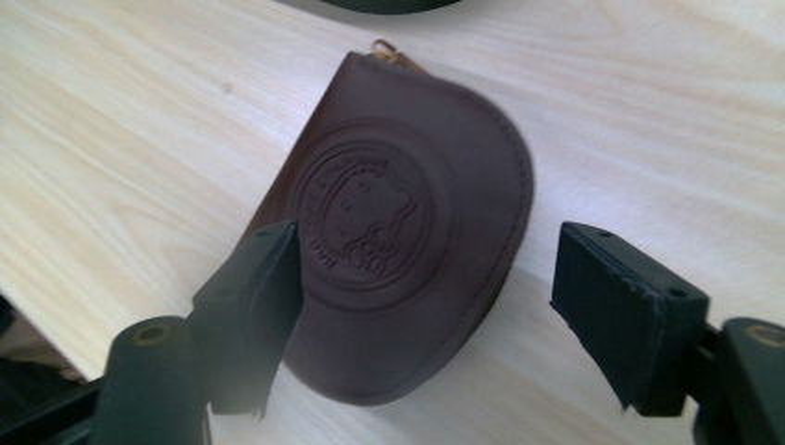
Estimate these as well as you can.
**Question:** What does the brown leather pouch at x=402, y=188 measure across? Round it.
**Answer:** I'd say 8 cm.

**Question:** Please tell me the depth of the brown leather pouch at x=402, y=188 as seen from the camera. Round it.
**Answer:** 13 cm.

